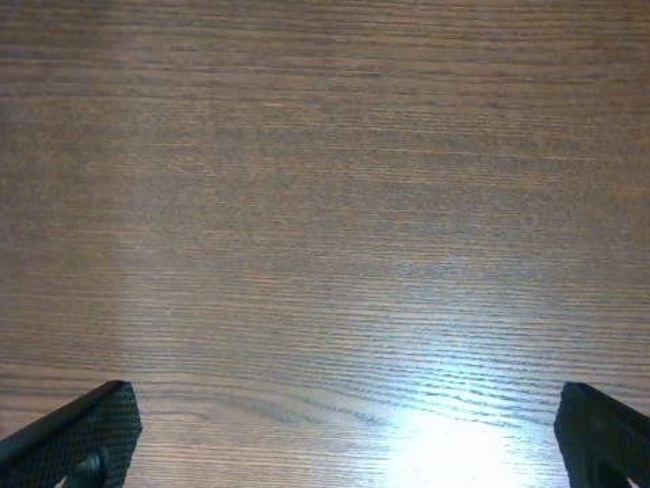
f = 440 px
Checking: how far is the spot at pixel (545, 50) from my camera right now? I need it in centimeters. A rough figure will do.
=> 20 centimeters, roughly.
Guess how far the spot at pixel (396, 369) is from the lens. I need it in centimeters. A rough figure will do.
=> Estimated at 24 centimeters.
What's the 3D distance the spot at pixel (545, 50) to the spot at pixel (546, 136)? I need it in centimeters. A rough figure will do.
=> 4 centimeters or so.
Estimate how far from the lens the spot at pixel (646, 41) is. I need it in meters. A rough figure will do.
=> 0.20 meters.
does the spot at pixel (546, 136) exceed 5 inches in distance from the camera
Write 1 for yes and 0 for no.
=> 1
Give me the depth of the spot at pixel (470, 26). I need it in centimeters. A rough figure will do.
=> I'd say 20 centimeters.
